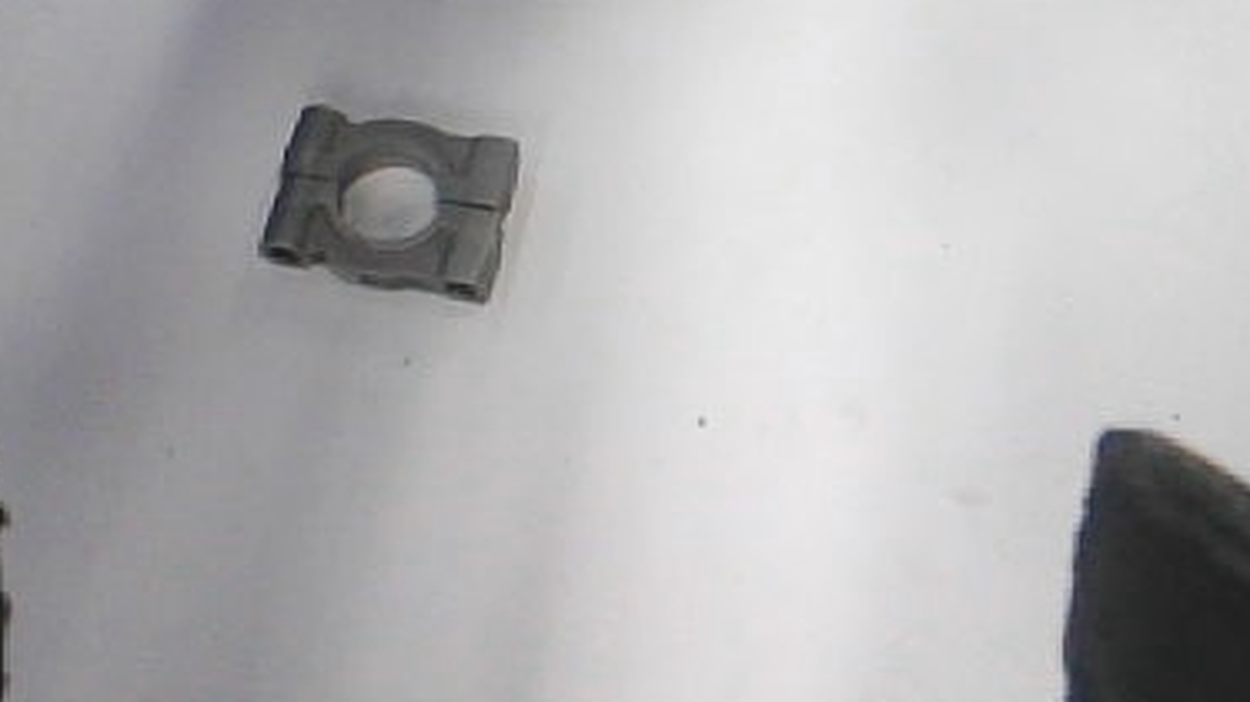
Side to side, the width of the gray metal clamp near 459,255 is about 5 centimeters.
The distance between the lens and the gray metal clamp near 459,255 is 36 centimeters.
